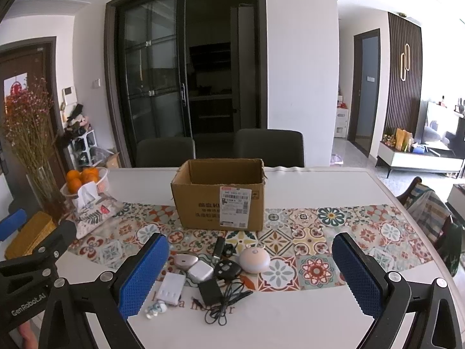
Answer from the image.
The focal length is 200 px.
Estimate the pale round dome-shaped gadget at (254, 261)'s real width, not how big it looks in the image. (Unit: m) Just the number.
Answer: 0.073
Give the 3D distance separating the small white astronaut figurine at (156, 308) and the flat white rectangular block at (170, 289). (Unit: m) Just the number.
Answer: 0.059
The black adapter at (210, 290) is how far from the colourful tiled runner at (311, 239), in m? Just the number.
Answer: 0.294
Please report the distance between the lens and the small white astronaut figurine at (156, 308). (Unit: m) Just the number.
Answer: 0.296
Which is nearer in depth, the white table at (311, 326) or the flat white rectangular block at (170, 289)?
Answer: white table
